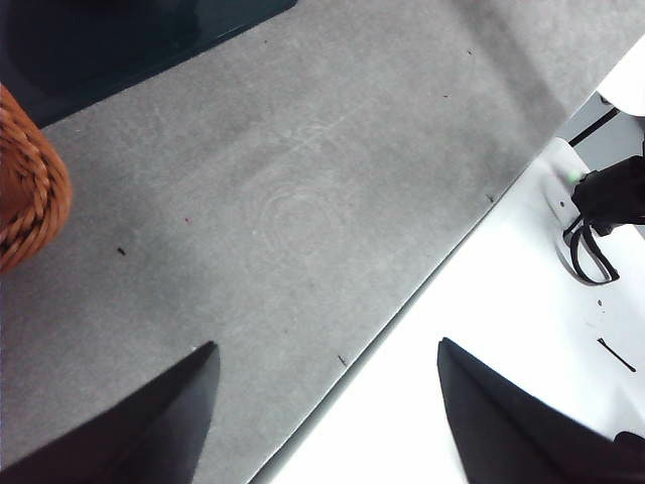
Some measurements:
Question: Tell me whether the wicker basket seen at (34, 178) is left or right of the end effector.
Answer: left

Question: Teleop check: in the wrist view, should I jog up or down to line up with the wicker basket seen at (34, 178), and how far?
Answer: up by 25 mm

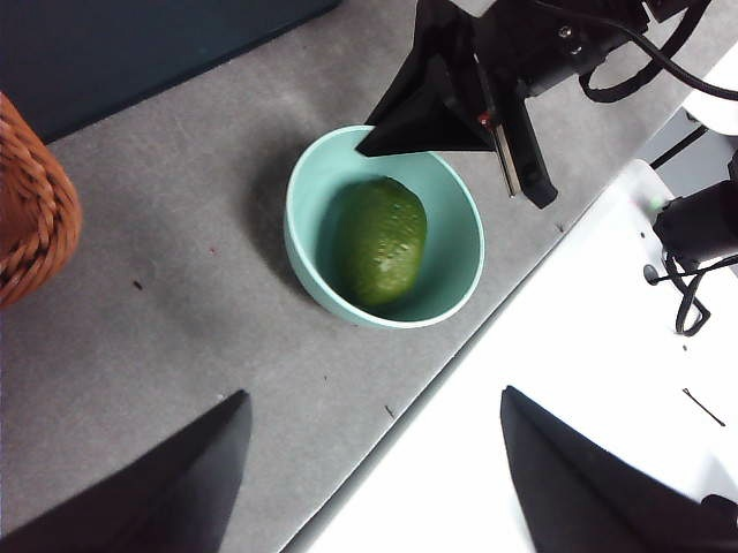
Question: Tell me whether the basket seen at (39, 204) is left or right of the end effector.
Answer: left

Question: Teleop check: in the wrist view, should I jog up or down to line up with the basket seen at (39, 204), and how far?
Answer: up by 25 mm

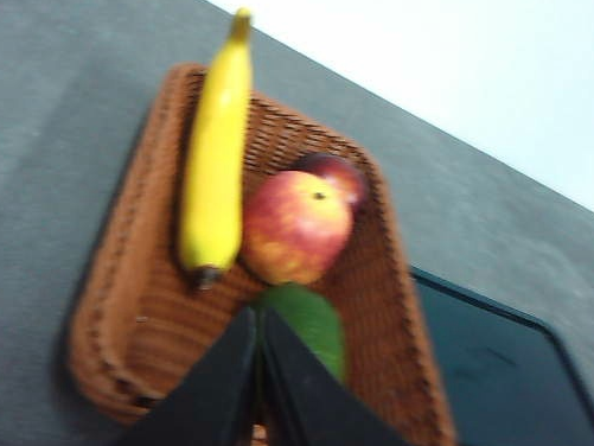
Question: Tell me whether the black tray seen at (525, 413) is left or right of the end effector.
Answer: right

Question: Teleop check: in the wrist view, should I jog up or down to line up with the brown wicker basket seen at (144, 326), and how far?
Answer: down by 98 mm

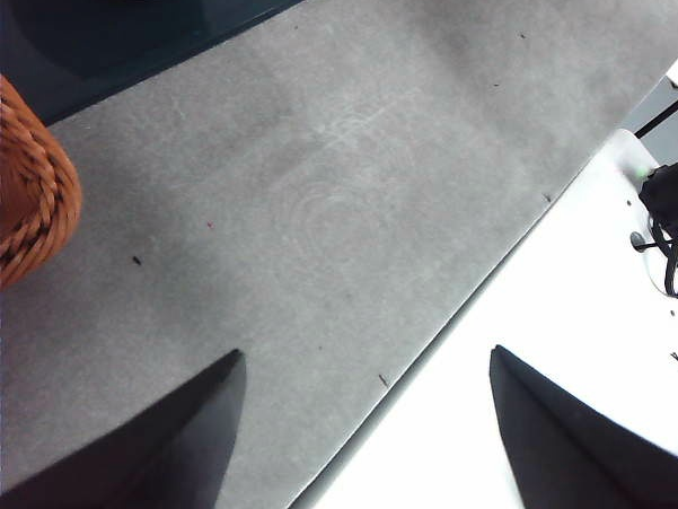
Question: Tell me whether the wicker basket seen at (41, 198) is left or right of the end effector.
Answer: left

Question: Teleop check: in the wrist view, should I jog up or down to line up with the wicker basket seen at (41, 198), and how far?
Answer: up by 13 mm

